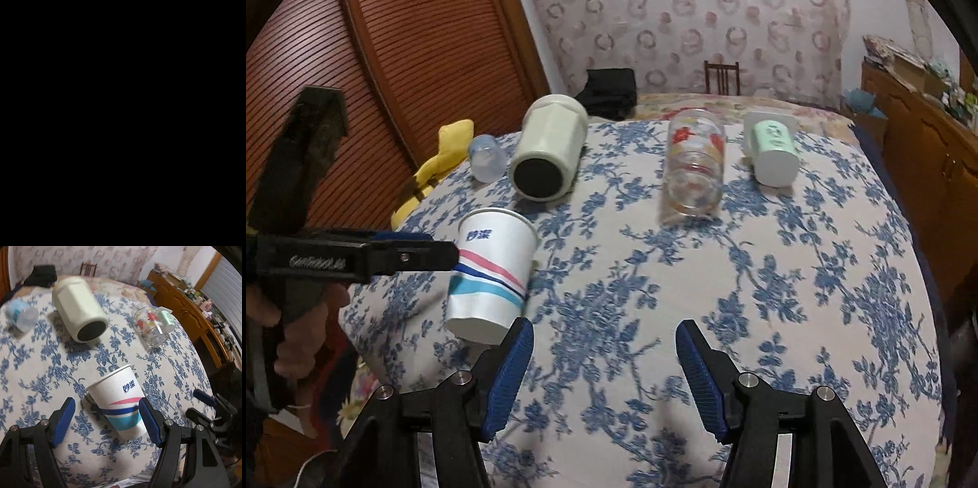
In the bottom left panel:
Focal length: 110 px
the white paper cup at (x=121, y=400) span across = 2.2 inches
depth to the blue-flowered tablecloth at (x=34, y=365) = 6.5 inches
